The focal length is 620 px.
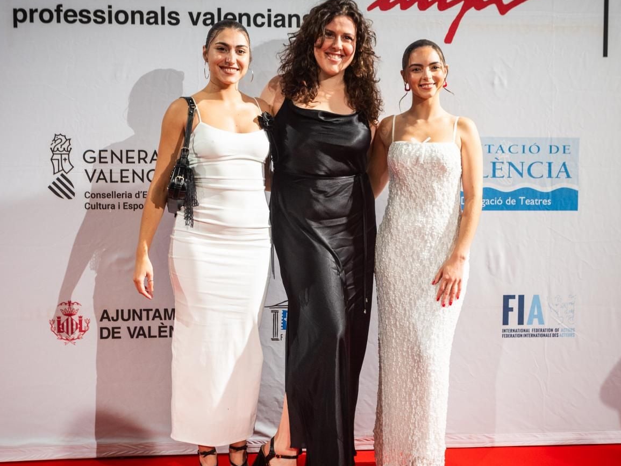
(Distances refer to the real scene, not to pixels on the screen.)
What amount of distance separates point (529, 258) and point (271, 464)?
1.69 metres

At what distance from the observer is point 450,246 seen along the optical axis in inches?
102

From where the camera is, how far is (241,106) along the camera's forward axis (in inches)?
104

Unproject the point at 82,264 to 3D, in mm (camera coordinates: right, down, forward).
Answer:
(-1147, 159, 3164)

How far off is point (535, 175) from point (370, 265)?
1163mm

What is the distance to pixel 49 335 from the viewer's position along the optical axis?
318cm

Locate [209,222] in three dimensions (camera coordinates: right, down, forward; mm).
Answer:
(-410, -43, 2553)

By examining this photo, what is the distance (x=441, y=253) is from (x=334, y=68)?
893mm

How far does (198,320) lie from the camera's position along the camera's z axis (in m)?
2.59

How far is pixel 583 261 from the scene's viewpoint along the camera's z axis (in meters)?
3.28

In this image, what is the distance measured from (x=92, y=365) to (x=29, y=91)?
1.40 meters

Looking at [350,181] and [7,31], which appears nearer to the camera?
[350,181]

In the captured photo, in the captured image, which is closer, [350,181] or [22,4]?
[350,181]

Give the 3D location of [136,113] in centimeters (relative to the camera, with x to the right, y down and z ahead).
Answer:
(-87, -60, 314)

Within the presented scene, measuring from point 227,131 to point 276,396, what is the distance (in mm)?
1454

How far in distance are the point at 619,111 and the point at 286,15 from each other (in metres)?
1.82

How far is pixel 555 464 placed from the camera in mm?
3052

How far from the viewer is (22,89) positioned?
3.11 metres

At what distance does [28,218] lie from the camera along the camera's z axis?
3.15m

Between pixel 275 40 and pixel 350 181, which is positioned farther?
pixel 275 40

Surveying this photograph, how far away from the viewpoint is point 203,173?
2.56 meters
